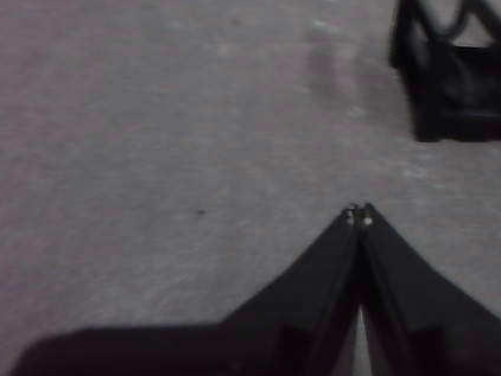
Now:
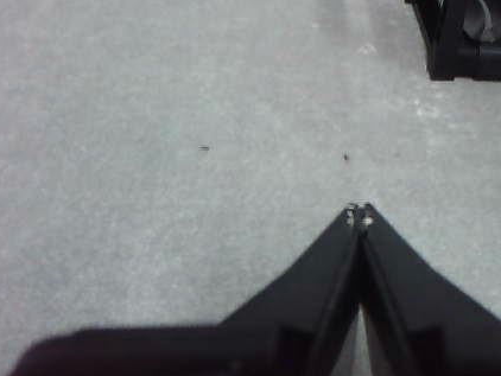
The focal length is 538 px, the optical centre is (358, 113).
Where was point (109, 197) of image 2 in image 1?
[109, 263]
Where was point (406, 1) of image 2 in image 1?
[392, 66]
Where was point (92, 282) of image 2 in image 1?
hidden
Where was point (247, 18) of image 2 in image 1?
[241, 84]
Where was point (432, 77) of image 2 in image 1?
[418, 139]
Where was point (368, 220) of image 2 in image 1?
on the gripper
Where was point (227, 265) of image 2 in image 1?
hidden
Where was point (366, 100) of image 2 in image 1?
[356, 162]
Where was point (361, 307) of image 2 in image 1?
on the gripper
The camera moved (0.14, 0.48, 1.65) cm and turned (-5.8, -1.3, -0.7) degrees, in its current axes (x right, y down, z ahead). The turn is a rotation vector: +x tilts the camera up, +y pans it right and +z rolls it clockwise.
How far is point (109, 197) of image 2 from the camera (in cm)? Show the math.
Same point in image 1: (109, 263)
Lens distortion: small
Without the rotation = (109, 263) rotated by (5.8, 1.3, 0.7) degrees = (128, 202)
Shift in x = 128 - 109 = 19 px
Pixels from centre = 128 - 358 = -230 px
Depth = (focal length · move right - pixels from centre · move ahead) / shift = (538 · 0.14 - (-230) · 1.65) / 19 = (75.32 - (-379.5)) / 19 = 454.82 / 19 = 23.9 cm
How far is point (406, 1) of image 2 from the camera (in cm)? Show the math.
Same point in image 1: (392, 66)
Lens distortion: small
Without the rotation = (392, 66) rotated by (5.8, 1.3, 0.7) degrees = (406, 11)
Shift in y = 11 - 1 = 10 px
Pixels from centre = 11 - 113 = -102 px
Depth = (focal length · move down - pixels from centre · move ahead) / shift = (538 · 0.48 - (-102) · 1.65) / 10 = (258.24 - (-168.3)) / 10 = 426.54 / 10 = 42.7 cm
